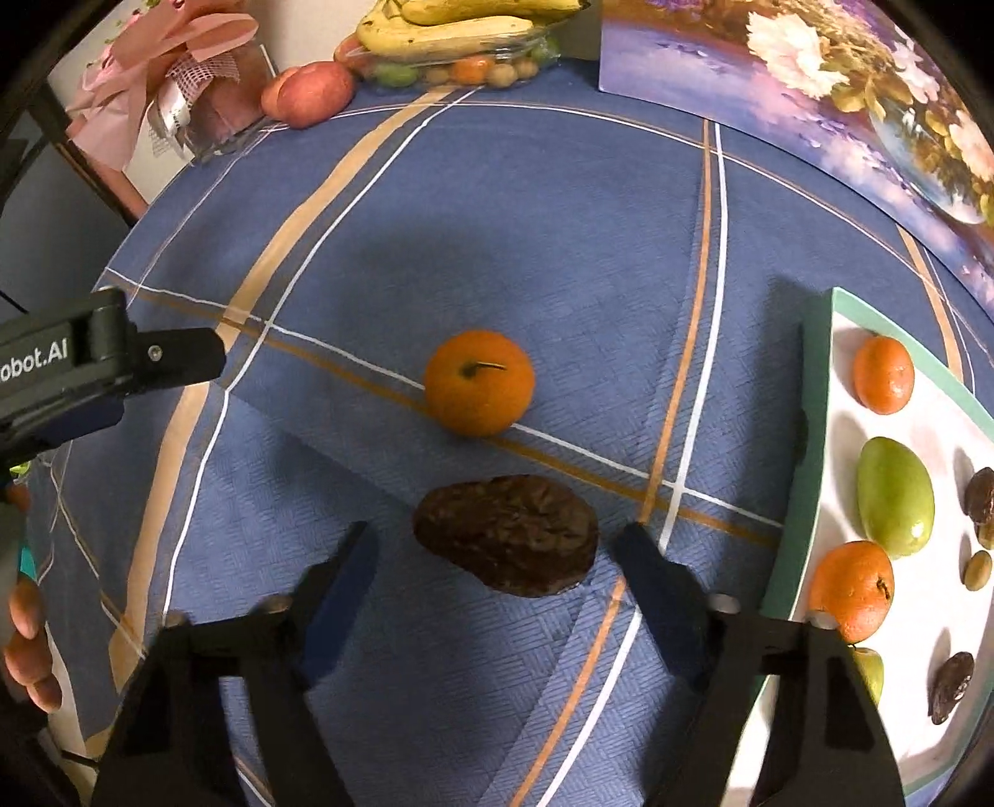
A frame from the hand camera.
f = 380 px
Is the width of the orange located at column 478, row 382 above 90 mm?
nope
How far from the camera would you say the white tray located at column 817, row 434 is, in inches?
approx. 4.0 in
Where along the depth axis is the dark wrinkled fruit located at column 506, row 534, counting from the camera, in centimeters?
approx. 10.1 cm
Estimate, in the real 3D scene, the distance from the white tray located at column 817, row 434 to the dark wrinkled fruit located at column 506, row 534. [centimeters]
approx. 11.6 cm
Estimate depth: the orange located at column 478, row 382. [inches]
approx. 4.6 in
